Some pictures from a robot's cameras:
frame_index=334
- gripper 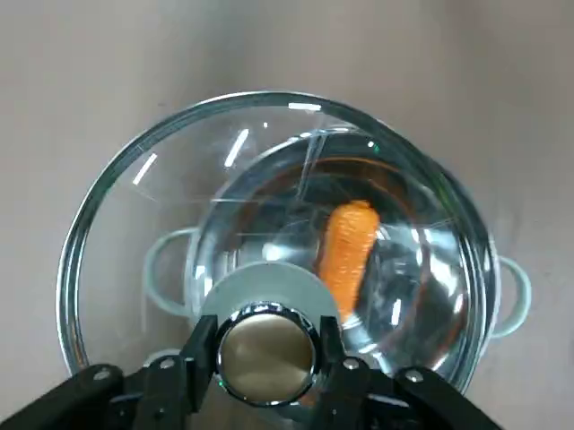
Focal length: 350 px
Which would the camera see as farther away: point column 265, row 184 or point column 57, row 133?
point column 57, row 133

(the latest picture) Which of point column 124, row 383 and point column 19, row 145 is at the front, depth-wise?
point column 124, row 383

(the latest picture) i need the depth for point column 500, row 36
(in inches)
15.7

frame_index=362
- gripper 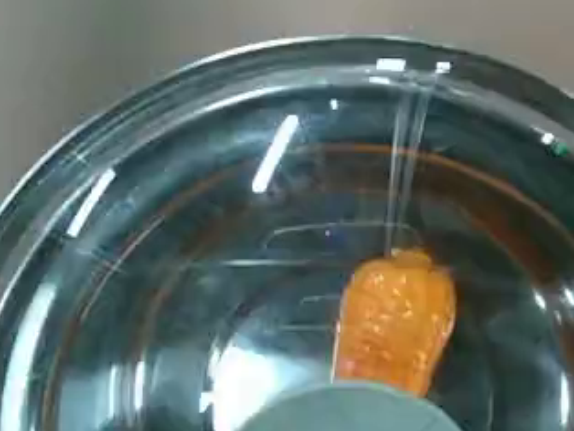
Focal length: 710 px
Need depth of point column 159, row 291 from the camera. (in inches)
10.5

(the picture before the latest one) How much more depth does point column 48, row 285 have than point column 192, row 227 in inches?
2.6

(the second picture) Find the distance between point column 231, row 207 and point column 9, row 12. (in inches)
7.6

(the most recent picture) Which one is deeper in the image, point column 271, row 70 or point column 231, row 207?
point column 231, row 207

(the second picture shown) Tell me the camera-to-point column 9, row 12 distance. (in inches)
15.0

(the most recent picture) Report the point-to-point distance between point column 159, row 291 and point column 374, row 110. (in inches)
4.0

